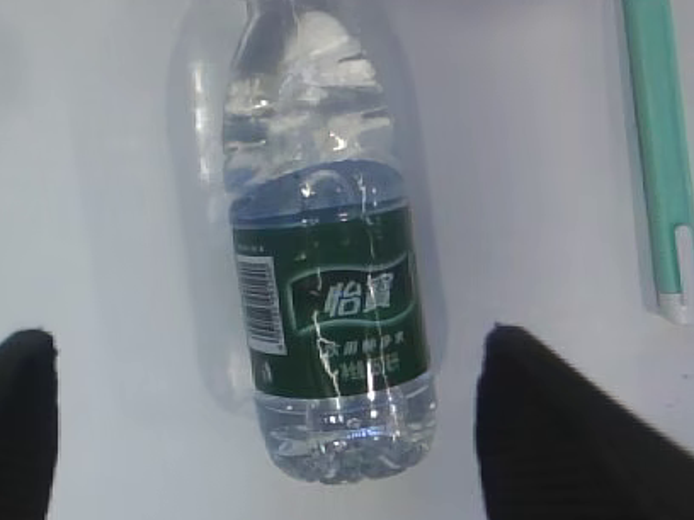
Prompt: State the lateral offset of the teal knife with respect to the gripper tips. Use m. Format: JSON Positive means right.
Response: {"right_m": 0.146}

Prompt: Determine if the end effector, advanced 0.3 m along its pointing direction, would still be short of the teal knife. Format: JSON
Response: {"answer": false}

